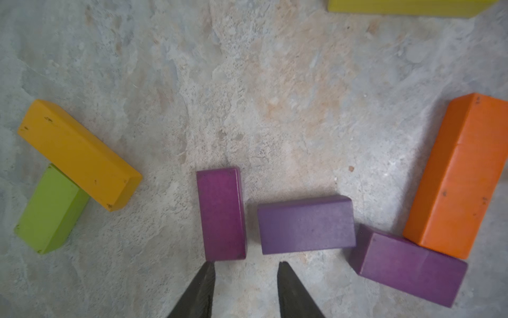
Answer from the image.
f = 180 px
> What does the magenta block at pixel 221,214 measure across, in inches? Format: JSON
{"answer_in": 1.1}
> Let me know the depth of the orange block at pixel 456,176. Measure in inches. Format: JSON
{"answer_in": 4.1}
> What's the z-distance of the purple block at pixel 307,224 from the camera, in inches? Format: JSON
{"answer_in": 4.4}
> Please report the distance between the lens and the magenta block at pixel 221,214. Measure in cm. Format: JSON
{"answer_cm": 11.6}
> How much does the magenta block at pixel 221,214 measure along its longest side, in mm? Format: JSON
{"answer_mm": 57}
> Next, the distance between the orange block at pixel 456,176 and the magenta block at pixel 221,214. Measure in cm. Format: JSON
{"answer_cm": 14.1}
